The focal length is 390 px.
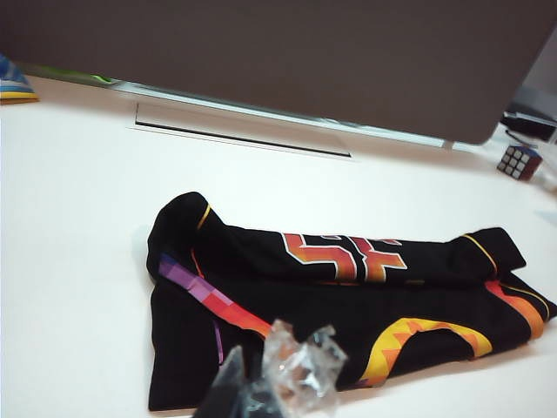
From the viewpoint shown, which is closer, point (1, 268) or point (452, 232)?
point (1, 268)

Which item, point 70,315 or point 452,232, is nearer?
point 70,315

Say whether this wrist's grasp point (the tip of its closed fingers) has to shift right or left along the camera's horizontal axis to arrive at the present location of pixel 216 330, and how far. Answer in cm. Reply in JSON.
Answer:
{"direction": "left", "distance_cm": 4.6}

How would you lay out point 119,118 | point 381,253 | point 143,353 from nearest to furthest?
point 143,353
point 381,253
point 119,118

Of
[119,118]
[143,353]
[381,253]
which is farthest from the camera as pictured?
[119,118]

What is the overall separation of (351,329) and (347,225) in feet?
0.604

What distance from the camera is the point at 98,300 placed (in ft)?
1.048

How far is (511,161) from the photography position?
92.8 centimetres

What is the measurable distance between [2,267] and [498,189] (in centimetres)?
81.7

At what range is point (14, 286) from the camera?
0.311 meters

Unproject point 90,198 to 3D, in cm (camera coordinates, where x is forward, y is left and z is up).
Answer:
(43.0, 21.1, 1.2)

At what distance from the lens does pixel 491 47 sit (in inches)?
29.92

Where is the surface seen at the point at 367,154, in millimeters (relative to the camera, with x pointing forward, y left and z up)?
(765, -158, 108)

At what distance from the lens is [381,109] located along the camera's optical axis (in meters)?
0.804

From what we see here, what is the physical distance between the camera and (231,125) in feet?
2.313

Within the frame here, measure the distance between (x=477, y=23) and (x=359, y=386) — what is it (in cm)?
70.3

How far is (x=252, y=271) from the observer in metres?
0.381

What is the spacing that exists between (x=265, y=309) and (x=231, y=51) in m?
0.510

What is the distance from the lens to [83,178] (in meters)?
0.459

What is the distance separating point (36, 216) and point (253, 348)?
25.1 centimetres

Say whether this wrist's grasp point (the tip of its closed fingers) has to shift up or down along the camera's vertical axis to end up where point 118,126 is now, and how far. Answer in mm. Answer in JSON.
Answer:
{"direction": "up", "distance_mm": 163}

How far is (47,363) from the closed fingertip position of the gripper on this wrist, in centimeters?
23.6

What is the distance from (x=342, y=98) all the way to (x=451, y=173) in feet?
0.876

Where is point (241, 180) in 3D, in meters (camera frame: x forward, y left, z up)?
(0.544, 0.061, 0.041)

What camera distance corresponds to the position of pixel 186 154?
1.875ft

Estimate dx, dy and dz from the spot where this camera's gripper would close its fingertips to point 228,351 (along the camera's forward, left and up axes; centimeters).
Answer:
(20.4, 3.4, -6.9)
